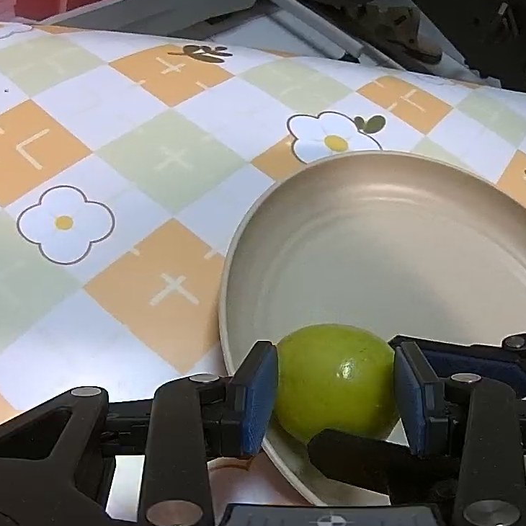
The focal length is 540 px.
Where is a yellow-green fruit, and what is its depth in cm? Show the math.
Position in the image: (333, 367)
Endpoints: (330, 324), (336, 429)
Apparent size = √((336 − 330)² + (429 − 324)²) = 105 px
Real size ≈ 3.3 cm
Distance = focal length × real size / apparent size = 540 × 3.3 / 105 = 17.0 cm
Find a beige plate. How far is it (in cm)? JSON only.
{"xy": [385, 243], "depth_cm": 25.8}
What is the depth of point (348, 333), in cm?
16.6
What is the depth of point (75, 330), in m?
0.187
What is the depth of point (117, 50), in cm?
29.8
